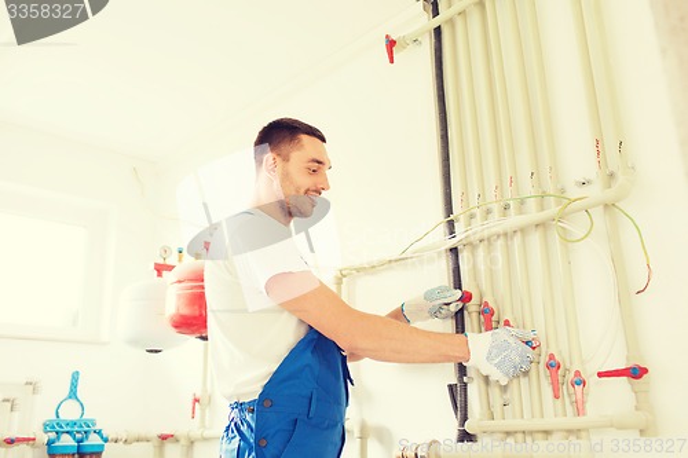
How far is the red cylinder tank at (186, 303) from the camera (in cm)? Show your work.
Edges: (192, 260), (194, 337)
Real size ≈ 30.4 cm
Size in pixels = √((194 − 192)² + (337 − 260)²) = 77 px
Focal length ≈ 610 px
Distance from the camera = focal length × real size / size in pixels = 610 × 30.4 / 77 = 240.8 cm
